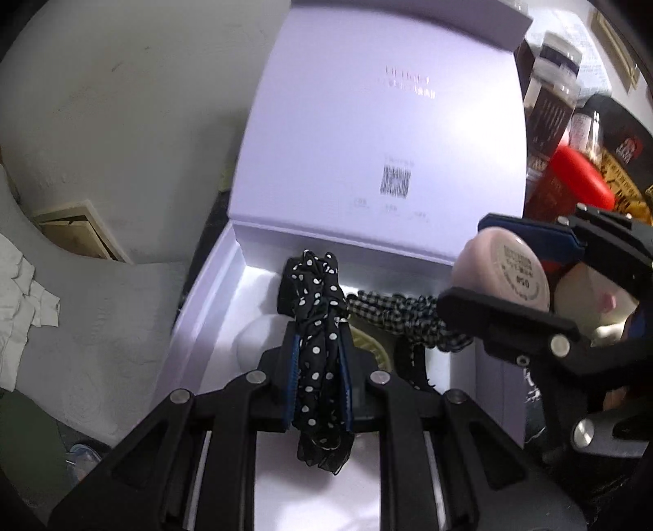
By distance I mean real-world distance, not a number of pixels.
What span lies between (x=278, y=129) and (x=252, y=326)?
0.452 feet

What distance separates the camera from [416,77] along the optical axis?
0.15 metres

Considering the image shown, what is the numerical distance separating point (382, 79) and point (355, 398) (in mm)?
202

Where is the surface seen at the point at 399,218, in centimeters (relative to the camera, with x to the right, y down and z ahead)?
(5.7, -3.0, 16.6)

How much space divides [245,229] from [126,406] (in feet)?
1.62

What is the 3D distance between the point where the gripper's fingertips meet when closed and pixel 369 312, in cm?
5.6

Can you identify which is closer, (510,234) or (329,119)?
(510,234)

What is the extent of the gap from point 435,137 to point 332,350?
0.16 metres

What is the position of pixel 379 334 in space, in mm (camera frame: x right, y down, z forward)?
(46, 55, 181)

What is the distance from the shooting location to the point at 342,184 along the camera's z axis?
0.17 m

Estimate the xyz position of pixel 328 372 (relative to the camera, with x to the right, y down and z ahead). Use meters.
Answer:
(0.004, 0.046, 0.097)

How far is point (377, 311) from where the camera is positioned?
0.556 ft

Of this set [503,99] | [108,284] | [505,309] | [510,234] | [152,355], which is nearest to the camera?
[505,309]

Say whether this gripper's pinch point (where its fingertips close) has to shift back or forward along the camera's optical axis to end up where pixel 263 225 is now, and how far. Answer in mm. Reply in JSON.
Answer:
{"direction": "forward", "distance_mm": 47}

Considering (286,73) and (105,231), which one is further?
(105,231)

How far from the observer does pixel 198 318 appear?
0.14m

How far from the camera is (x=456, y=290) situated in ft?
0.27

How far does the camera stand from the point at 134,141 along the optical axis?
0.33 meters

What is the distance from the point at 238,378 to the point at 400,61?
0.757ft

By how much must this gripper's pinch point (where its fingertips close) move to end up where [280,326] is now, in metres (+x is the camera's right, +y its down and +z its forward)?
(-0.023, 0.005, 0.018)

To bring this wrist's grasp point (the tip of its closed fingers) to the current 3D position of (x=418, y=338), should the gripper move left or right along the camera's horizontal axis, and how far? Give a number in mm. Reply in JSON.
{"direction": "right", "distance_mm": 66}

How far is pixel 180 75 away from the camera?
0.824 feet

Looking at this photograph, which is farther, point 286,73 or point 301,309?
point 286,73

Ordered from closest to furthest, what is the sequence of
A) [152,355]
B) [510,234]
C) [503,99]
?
[510,234] < [503,99] < [152,355]

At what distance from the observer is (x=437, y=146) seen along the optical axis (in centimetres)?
15.5

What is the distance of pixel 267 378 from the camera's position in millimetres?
76

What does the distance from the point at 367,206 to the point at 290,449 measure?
176 millimetres
